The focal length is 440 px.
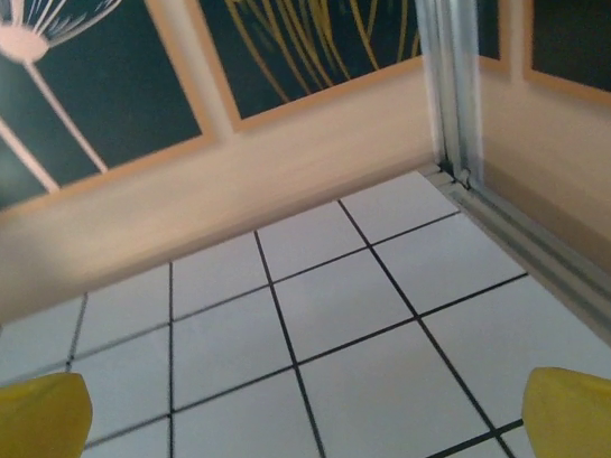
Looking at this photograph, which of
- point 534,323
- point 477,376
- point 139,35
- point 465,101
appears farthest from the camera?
point 465,101

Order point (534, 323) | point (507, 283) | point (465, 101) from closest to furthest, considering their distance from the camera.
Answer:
1. point (534, 323)
2. point (507, 283)
3. point (465, 101)

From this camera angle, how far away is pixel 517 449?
249mm

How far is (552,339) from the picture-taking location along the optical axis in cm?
29.6

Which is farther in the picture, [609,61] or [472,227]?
[472,227]

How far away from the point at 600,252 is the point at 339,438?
273mm

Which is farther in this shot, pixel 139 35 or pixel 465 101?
pixel 465 101

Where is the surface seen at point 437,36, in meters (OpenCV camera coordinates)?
(0.137, -0.200, 0.460)

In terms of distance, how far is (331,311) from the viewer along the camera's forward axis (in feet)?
1.210

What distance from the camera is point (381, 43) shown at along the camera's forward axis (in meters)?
0.465

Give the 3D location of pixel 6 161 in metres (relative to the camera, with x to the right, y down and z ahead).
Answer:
(-0.294, -0.066, 0.424)

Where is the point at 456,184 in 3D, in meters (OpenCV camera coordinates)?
(0.168, -0.050, 0.496)

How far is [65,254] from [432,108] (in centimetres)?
44.9

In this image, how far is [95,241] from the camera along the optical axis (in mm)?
490

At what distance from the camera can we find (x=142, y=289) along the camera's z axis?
0.463 metres

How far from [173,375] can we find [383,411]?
0.174m

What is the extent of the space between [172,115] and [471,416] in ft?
1.221

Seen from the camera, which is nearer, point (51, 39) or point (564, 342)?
point (564, 342)

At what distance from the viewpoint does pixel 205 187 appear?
0.492m

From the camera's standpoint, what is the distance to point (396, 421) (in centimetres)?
27.9

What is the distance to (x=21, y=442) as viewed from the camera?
0.233 ft

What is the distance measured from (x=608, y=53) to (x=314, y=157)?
11.24 inches

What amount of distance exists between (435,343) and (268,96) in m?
0.294
